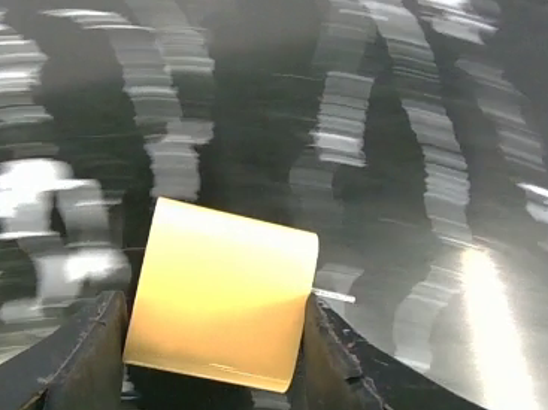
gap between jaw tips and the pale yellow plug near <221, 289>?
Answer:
0.011 m.
